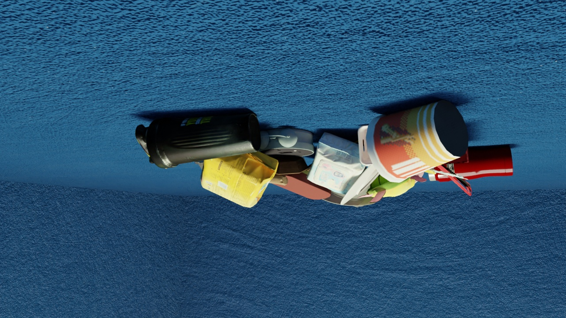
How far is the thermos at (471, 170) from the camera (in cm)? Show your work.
Edge pixels: (429, 175), (512, 168)
Physical size across the line of sight ≈ 22.5 cm
Apparent size = √((512 - 429)² + (175 - 168)²) = 83 px
Focal length ≈ 410 px
Depth = focal length × physical size / apparent size = 410 × 22.5 / 83 = 111.1 cm
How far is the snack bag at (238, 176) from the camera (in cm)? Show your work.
Edge pixels: (199, 163), (278, 162)
Physical size across the line of sight ≈ 17.3 cm
Apparent size = √((278 - 199)² + (163 - 162)²) = 79 px
Depth = focal length × physical size / apparent size = 410 × 17.3 / 79 = 89.8 cm
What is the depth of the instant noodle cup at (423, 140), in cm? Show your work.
Edge pixels: (368, 153), (466, 128)
Physical size across the line of sight ≈ 17.1 cm
Apparent size = √((466 - 368)² + (153 - 128)²) = 101 px
Depth = focal length × physical size / apparent size = 410 × 17.1 / 101 = 69.4 cm
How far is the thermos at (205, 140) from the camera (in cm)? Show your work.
Edge pixels: (141, 145), (259, 123)
Physical size across the line of sight ≈ 22.3 cm
Apparent size = √((259 - 141)² + (145 - 123)²) = 120 px
Depth = focal length × physical size / apparent size = 410 × 22.3 / 120 = 76.2 cm
